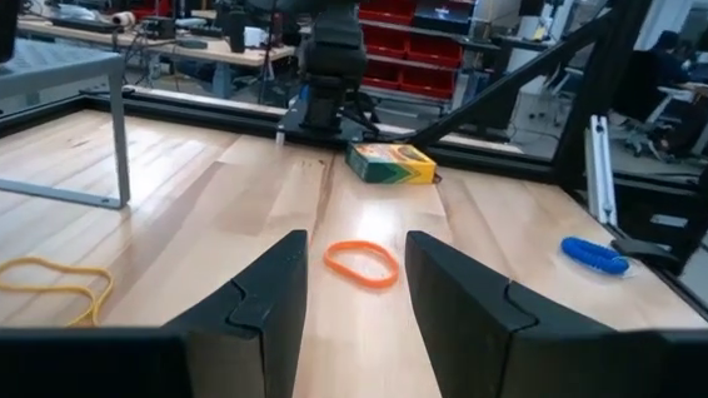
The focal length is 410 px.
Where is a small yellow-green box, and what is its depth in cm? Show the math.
Position in the image: (387, 163)
Endpoints: (348, 163), (434, 163)
Apparent size = 434 - 348 = 86 px
Actual size ≈ 11.1 cm
Depth = focal length · actual size / apparent size = 410 · 11.1 / 86 = 52.9 cm
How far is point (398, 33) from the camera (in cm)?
386.7
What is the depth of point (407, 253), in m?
0.102
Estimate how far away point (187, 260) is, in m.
0.313
